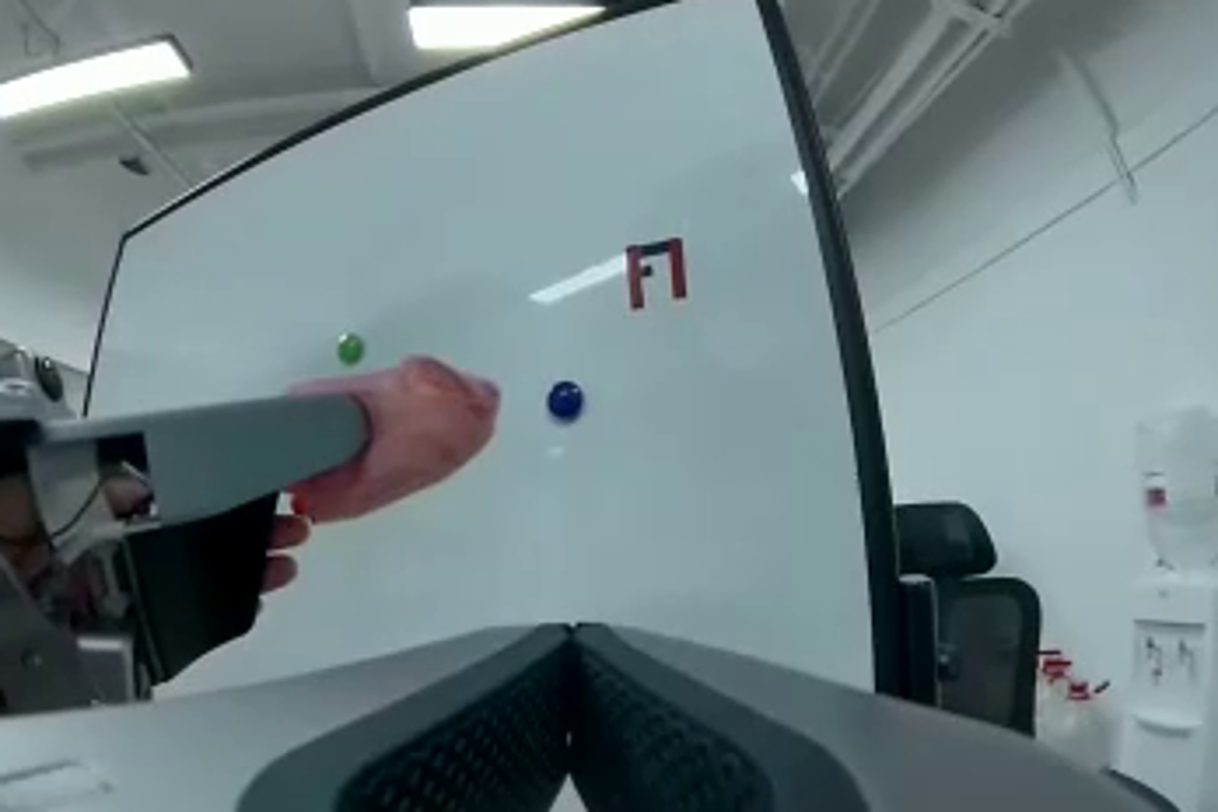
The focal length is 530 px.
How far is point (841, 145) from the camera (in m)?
2.226
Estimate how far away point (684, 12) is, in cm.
48.0
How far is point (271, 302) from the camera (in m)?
0.604
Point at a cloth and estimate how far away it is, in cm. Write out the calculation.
Position in the image: (393, 435)
Edge pixels: (377, 373), (409, 499)
Size in pixels = sqrt((409 - 377)^2 + (499 - 373)^2) = 130 px
Physical size ≈ 4.8 cm
Distance = focal length * physical size / size in pixels = 530 * 4.8 / 130 = 19.6 cm
